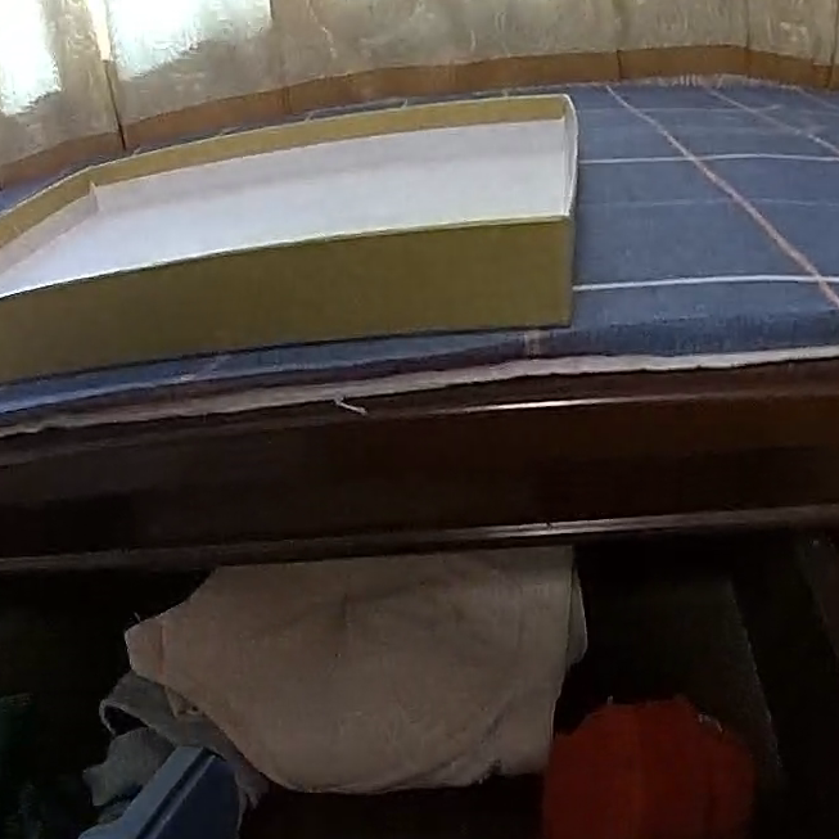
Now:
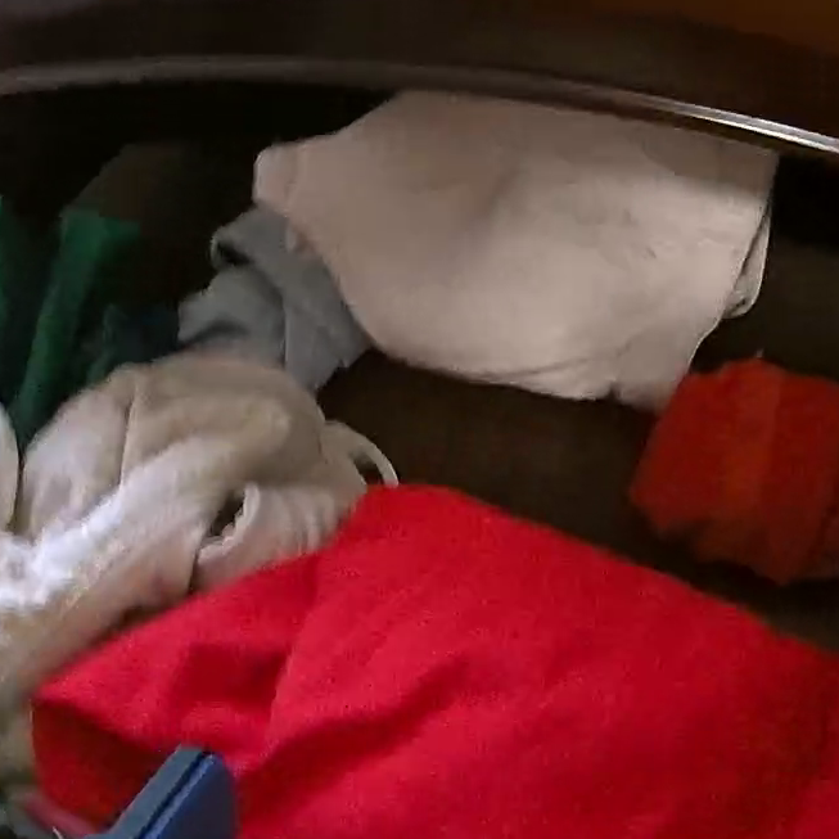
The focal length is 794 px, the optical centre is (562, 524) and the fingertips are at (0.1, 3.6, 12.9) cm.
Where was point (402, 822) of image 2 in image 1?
out of view
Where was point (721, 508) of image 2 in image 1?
[620, 834]
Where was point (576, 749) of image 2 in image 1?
out of view
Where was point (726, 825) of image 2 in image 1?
out of view
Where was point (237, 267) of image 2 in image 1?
[129, 732]
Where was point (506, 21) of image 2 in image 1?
[312, 493]
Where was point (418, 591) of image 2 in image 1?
out of view
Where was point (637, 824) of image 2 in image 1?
out of view
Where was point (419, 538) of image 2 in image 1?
out of view
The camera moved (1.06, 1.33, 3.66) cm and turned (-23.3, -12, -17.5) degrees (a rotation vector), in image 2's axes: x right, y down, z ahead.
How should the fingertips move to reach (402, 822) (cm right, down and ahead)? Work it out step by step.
Same point in image 1: out of view, so can't triangulate
Estimated depth ≈ 13.0 cm
Right of the camera ≈ -2.8 cm
Down from the camera ≈ 5.2 cm
From the fingertips = (right, down, depth) - fingertips = (-2.8, 5.2, 13.0) - (0.1, 3.6, 12.9) = (-2.9, 1.6, 0.1) cm
Is that point where the fingertips would close? maybe
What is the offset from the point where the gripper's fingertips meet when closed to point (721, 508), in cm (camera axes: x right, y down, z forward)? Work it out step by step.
Same point in image 1: (620, 834)
Lens distortion: too large to triangulate
Estimated depth ≈ 20.4 cm
Right of the camera = (x - centre x) * depth / focal length = (721 - 562) * 20.4 / 794 = 4.1 cm
Down from the camera = (y - centre y) * depth / focal length = (508 - 524) * 20.4 / 794 = -0.4 cm
From the fingertips = (right, down, depth) - fingertips = (4.1, -0.4, 20.4) - (0.1, 3.6, 12.9) = (4.0, -4.0, 7.5) cm
Is that point where the fingertips would close? no
